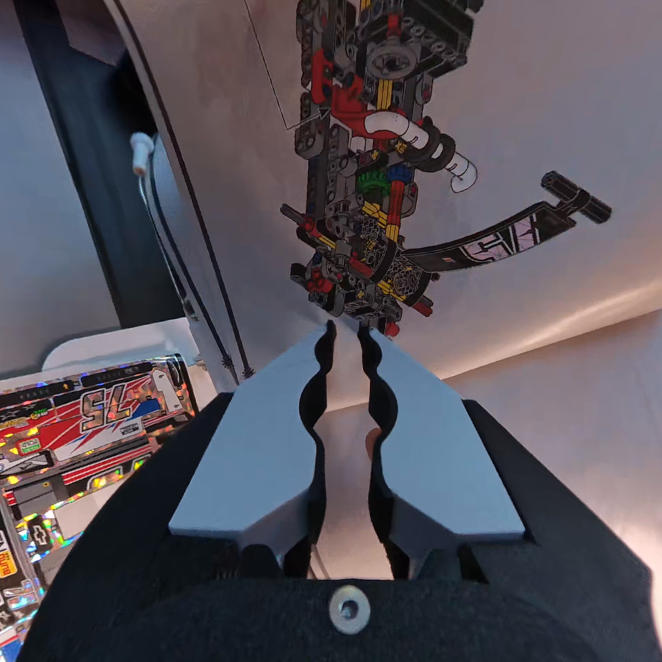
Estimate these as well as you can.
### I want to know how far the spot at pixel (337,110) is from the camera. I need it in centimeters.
Roughly 14.6 cm

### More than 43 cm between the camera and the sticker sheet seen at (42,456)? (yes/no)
No

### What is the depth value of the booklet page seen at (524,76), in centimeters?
Roughly 12.2 cm

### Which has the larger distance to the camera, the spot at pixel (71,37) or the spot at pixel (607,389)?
The spot at pixel (71,37)

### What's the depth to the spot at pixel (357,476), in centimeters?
Roughly 17.7 cm

